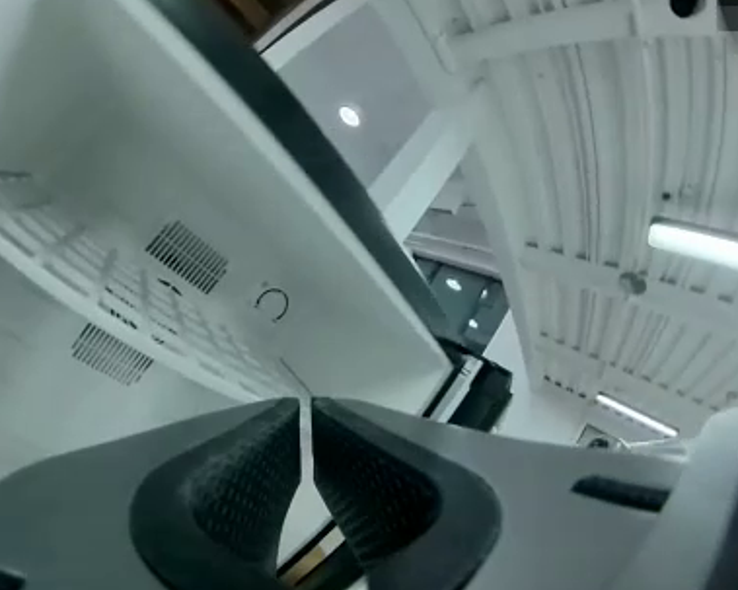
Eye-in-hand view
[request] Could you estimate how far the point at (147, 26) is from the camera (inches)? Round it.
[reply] About 2 inches.
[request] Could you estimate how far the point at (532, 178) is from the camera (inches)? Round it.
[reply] About 80 inches.
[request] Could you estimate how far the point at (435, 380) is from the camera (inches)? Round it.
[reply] About 11 inches.
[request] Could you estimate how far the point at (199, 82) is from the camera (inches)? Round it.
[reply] About 3 inches.
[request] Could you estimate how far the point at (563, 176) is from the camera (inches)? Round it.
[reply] About 73 inches.
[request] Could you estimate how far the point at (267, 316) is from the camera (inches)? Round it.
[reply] About 14 inches.
